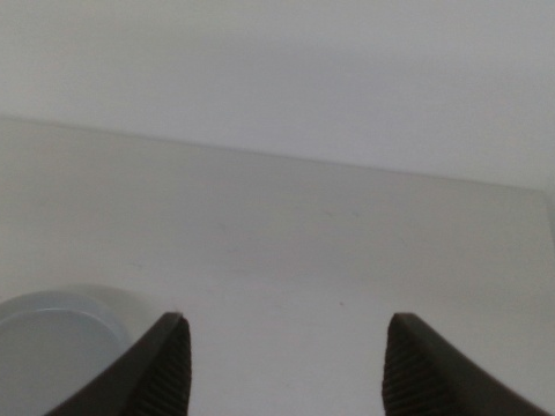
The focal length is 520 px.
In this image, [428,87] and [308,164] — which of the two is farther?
[308,164]

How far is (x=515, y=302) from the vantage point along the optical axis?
0.544 metres

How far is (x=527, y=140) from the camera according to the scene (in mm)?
623

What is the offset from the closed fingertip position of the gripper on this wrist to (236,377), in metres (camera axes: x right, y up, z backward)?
(-0.040, -0.125, -0.367)

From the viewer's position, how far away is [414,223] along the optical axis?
619 mm

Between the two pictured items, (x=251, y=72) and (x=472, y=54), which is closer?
(x=472, y=54)

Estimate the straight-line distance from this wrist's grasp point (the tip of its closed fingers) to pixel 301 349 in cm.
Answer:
40.1

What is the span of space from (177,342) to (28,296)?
498 mm

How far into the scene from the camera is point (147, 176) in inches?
26.55

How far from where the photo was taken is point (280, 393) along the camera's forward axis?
47.5 centimetres

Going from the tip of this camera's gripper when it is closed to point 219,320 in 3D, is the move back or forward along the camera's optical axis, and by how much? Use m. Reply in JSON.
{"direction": "forward", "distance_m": 0.408}

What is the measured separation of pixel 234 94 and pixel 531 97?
335 mm

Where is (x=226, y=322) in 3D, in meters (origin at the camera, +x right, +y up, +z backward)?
(-0.052, -0.116, -0.525)

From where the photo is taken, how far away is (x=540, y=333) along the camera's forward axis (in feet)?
1.704

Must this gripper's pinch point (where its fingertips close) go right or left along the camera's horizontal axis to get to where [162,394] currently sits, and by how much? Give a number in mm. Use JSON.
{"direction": "left", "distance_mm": 22}

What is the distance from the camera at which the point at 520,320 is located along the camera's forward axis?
529 millimetres

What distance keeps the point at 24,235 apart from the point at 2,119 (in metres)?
0.246

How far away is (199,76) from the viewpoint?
63.2 centimetres

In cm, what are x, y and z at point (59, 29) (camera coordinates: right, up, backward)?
(-26.0, 21.3, -61.8)

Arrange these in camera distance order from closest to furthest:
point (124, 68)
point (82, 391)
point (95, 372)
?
point (82, 391) → point (95, 372) → point (124, 68)

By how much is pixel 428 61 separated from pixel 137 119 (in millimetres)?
377

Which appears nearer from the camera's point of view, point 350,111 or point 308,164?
point 350,111

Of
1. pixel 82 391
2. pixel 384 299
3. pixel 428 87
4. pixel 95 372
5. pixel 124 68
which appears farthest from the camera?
pixel 124 68

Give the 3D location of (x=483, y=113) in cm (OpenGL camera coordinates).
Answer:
(23.5, 10.7, -61.0)

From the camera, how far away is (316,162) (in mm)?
693

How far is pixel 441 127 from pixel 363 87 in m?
0.107

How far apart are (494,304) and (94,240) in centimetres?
44.0
